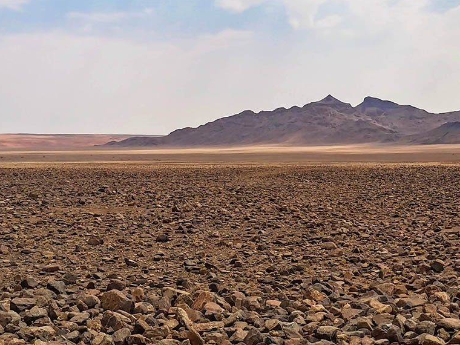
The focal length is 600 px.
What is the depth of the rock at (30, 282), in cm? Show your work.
Edge pixels: (20, 282), (39, 282)
Real size ≈ 19.6 cm
Apparent size = 39 - 20 = 19 px
Distance from the camera = focal length · real size / apparent size = 600 · 19.6 / 19 = 618.9 cm
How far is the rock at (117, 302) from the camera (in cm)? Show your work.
Edge pixels: (100, 299), (133, 302)
Real size ≈ 30.9 cm
Apparent size = √((133 - 100)² + (302 - 299)²) = 33 px
Distance from the camera = focal length · real size / apparent size = 600 · 30.9 / 33 = 561.8 cm
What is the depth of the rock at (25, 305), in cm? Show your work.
Edge pixels: (9, 305), (36, 304)
Real size ≈ 24.1 cm
Apparent size = √((36 - 9)² + (305 - 304)²) = 27 px
Distance from the camera = focal length · real size / apparent size = 600 · 24.1 / 27 = 535.6 cm
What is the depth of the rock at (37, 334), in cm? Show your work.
Edge pixels: (17, 334), (56, 332)
Real size ≈ 30.8 cm
Apparent size = √((56 - 17)² + (334 - 332)²) = 39 px
Distance from the camera = focal length · real size / apparent size = 600 · 30.8 / 39 = 473.8 cm
